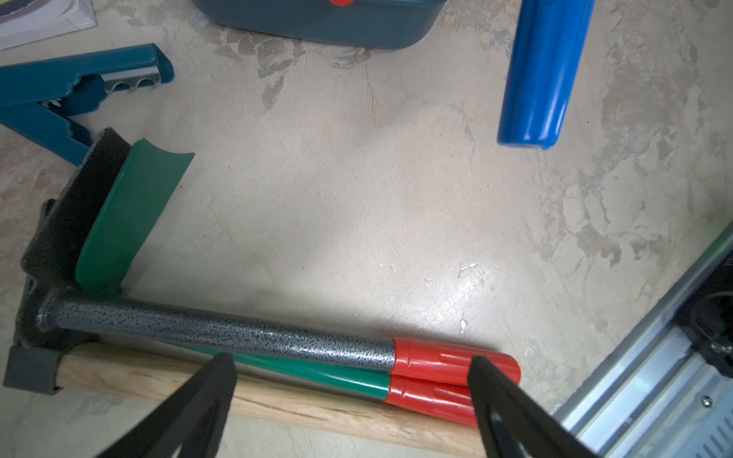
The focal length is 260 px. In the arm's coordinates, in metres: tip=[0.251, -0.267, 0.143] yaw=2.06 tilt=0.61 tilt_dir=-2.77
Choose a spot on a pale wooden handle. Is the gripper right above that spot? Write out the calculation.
Pale wooden handle: pixel (277, 400)
Spot straight below the gripper: (344, 306)
Gap right in the picture ≈ -0.050 m
Gap up in the picture ≈ -0.062 m
Picture right, in the arm's axes = (cos(yaw), sin(yaw)) = (cos(2.06), sin(2.06)) = (-0.470, 0.883)
Picture up, in the arm's axes = (-sin(yaw), cos(yaw)) = (-0.883, -0.470)
Move = gap right × picture right + gap up × picture up = -0.050 × (-0.470, 0.883) + (-0.062) × (-0.883, -0.470) = (0.078, -0.015) m
New position = tip + move = (0.251, -0.267) + (0.078, -0.015) = (0.329, -0.282) m
Length of the move = √(0.078² + (-0.015)²) = 0.079 m
Lined up (within 0.02 m)? 0.079 ≥ 0.02, so no
